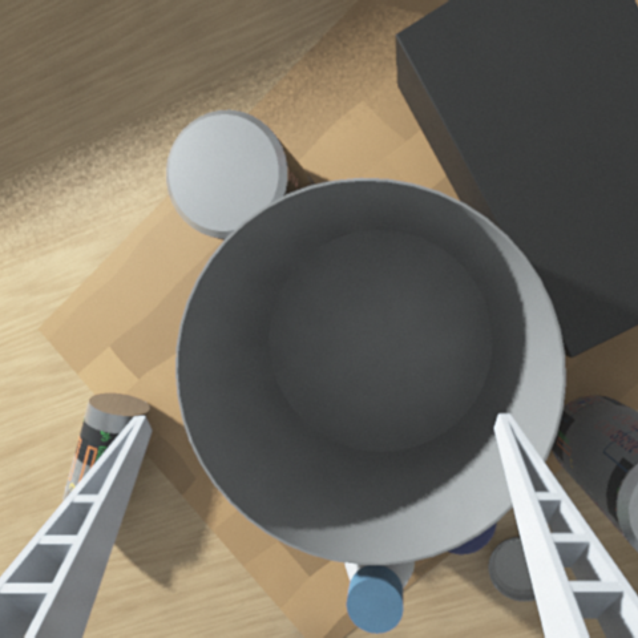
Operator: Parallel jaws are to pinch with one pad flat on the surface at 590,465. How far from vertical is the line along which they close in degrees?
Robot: 90 deg
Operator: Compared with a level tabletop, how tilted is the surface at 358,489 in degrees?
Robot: 87 deg
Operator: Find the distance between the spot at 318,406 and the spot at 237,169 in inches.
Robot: 7.8 inches
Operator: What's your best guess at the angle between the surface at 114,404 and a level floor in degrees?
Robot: 90 deg
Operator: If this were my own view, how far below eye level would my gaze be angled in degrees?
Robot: 79 deg
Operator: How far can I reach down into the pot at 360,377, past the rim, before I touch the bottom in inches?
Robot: 5.6 inches
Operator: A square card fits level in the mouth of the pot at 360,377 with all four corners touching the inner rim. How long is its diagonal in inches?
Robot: 7.5 inches
